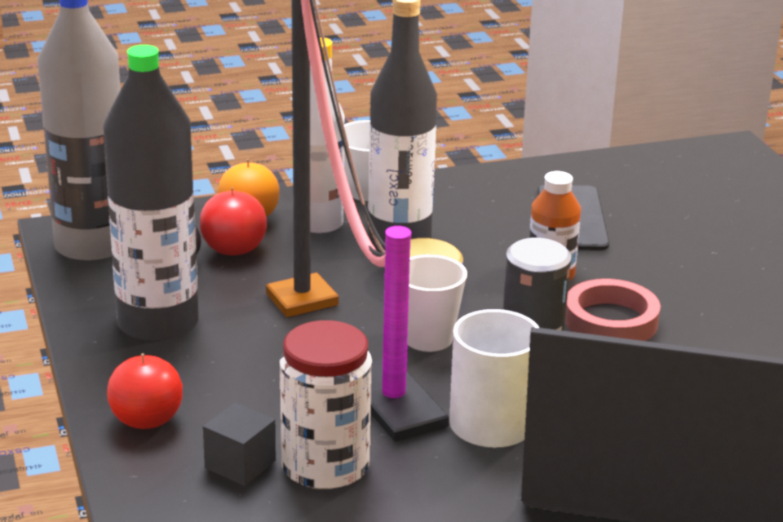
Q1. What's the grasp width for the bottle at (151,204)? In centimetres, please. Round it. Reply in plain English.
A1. Roughly 9 cm.

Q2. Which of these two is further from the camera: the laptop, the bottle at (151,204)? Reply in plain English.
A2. The more distant is the bottle.

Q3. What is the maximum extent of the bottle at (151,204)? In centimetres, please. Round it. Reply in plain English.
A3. It's about 32 cm long.

